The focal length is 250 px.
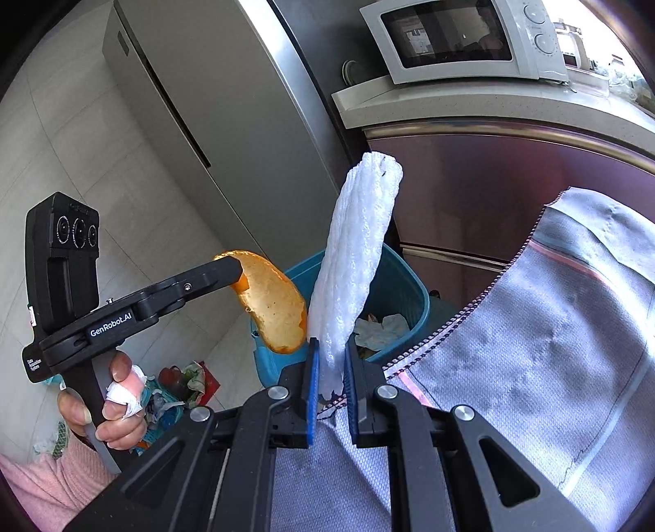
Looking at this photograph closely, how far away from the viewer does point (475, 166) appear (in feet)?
1.177

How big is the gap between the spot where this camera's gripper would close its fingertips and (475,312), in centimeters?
10.0

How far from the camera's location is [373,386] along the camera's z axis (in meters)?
0.084

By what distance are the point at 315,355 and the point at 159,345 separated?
4.682 feet

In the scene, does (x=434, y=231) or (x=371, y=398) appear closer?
(x=371, y=398)

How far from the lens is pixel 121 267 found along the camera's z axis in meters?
0.899

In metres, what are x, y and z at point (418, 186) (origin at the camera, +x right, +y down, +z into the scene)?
(0.188, -0.204, 0.478)

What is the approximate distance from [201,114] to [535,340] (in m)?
0.802

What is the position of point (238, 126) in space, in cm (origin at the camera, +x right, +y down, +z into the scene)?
(-22.1, -38.0, 49.4)

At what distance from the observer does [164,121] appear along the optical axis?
63.5cm

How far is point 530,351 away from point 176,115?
0.993 metres

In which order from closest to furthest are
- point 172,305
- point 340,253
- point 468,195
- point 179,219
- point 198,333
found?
1. point 340,253
2. point 172,305
3. point 468,195
4. point 179,219
5. point 198,333

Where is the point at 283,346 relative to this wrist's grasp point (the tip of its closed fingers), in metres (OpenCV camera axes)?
(-0.035, 0.009, 0.047)

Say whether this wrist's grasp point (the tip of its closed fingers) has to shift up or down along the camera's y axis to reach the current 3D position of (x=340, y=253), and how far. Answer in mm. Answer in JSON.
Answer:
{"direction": "up", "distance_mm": 49}

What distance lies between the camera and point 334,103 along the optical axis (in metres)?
0.432

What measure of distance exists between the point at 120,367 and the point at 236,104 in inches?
22.10

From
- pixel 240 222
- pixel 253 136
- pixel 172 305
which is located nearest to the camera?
pixel 172 305

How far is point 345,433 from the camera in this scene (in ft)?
0.419

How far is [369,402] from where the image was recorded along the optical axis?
76mm

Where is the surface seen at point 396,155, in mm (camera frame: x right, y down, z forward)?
(137, -260, 449)

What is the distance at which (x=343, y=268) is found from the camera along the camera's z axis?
4.09 inches

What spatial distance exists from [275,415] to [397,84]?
0.701 meters

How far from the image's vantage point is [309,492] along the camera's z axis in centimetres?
11.0

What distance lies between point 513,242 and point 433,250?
0.215 metres

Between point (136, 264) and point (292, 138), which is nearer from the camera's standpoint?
point (292, 138)

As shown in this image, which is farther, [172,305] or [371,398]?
[172,305]

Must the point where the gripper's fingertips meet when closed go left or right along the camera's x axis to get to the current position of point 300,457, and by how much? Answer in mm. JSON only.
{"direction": "left", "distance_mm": 19}
